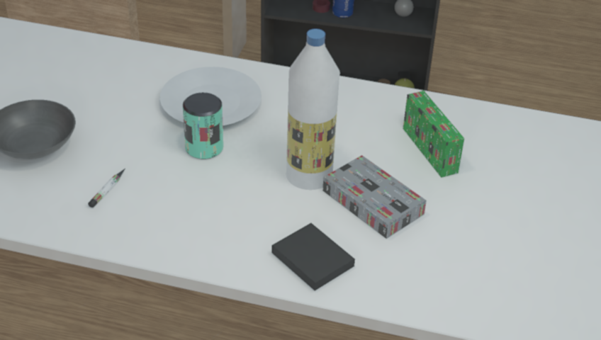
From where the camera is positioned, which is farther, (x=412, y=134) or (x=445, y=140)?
(x=412, y=134)

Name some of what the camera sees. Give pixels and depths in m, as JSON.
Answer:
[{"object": "box", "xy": [312, 256], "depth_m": 1.618}, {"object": "marker", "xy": [105, 189], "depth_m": 1.741}]

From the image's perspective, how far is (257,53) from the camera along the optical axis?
3.292 meters

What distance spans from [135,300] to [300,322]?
420mm

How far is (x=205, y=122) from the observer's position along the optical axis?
1772 mm

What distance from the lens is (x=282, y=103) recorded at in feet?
6.483

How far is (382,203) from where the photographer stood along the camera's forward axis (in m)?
1.699

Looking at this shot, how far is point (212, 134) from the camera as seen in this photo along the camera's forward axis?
70.77 inches

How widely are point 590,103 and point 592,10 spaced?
0.605m

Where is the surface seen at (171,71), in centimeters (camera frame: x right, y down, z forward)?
(-27.6, -21.0, 205.1)

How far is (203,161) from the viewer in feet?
5.997

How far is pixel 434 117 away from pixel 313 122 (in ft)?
0.882

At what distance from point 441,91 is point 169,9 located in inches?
41.38

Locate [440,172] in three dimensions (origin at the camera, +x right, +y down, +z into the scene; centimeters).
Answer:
(26.3, 0.5, 180.8)

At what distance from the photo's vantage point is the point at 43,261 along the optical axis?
99.19 inches

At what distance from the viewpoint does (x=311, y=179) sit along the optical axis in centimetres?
175.9

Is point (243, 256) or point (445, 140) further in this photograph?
point (445, 140)

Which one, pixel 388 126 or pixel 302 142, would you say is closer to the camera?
pixel 302 142
